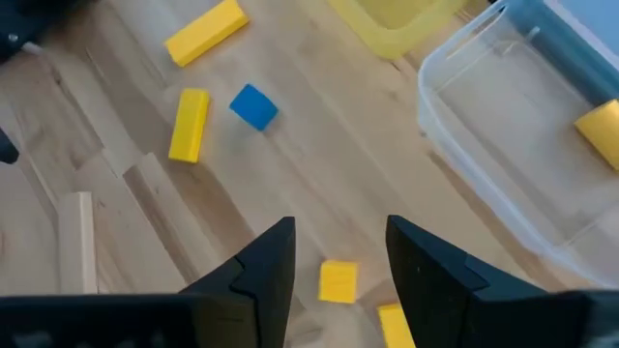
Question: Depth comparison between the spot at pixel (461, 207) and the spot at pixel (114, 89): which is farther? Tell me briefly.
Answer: The spot at pixel (114, 89) is more distant.

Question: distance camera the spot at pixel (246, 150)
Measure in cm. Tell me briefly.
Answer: 32.6 centimetres or so.

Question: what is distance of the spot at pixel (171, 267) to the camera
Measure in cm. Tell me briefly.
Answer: Its depth is about 32.2 centimetres.

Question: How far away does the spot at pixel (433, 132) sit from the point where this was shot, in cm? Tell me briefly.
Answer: About 29.9 centimetres.

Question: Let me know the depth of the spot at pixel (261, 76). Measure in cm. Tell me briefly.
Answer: It's 33.4 centimetres away.

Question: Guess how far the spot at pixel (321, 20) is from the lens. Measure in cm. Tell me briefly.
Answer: About 33.1 centimetres.

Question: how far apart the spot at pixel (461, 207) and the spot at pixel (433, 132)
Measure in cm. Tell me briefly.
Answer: Somewhere around 7.4 centimetres.

